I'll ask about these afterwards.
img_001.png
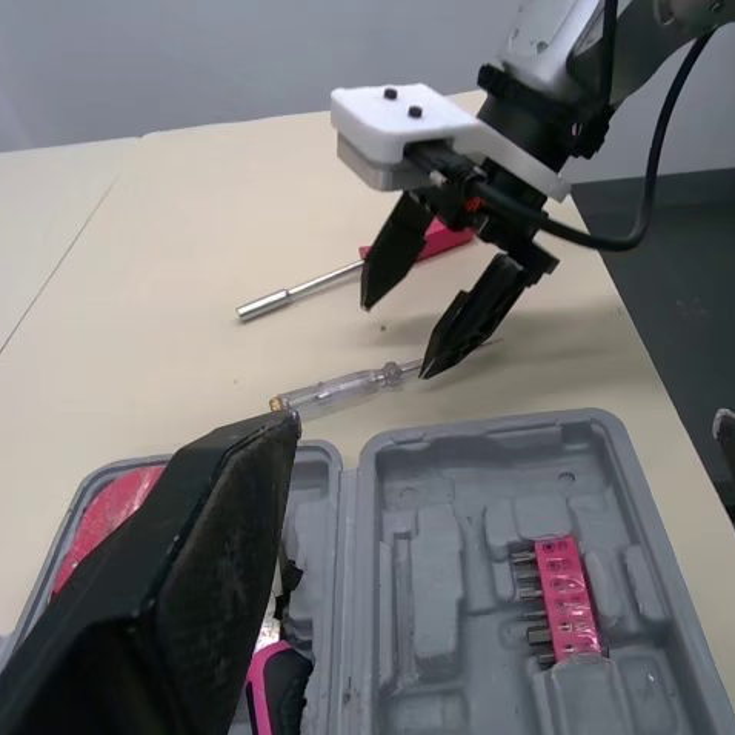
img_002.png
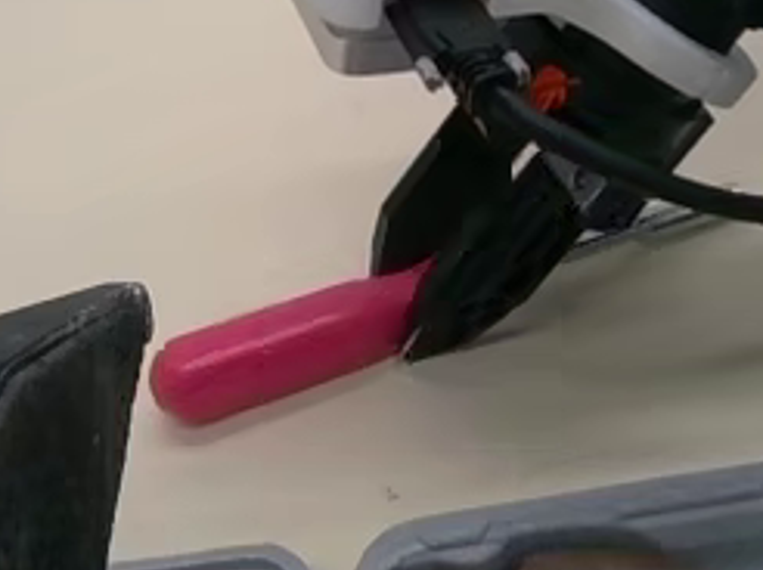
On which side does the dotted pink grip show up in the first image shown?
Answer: Right
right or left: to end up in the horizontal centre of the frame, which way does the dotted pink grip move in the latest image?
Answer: Right
